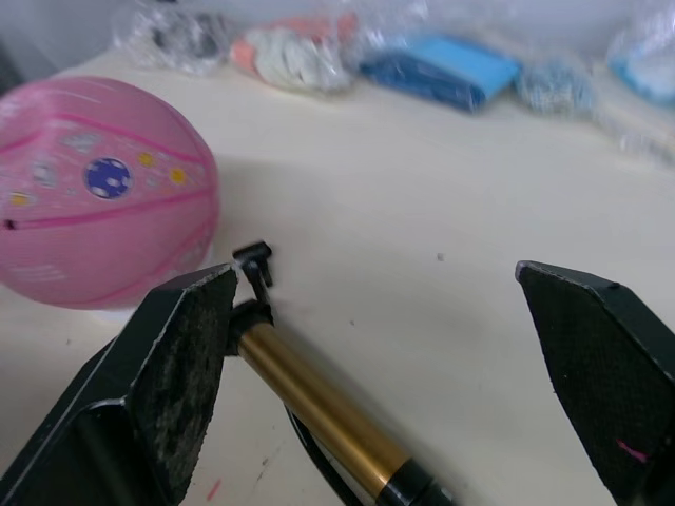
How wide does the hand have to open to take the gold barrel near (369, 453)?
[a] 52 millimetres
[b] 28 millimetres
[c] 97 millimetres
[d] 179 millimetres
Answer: [b]
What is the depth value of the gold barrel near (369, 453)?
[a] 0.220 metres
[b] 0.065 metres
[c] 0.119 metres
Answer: [a]
